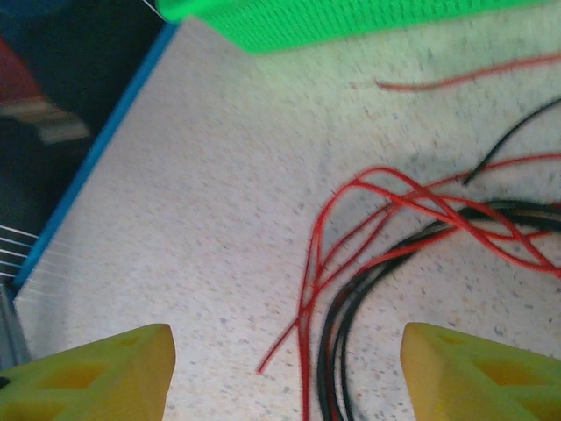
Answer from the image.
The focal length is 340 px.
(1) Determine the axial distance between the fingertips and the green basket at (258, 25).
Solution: 10.6 in ahead.
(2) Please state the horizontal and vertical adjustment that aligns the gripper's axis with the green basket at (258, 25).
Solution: Go 0.9 in left and 3.5 in up.
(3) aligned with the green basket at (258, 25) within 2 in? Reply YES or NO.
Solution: NO
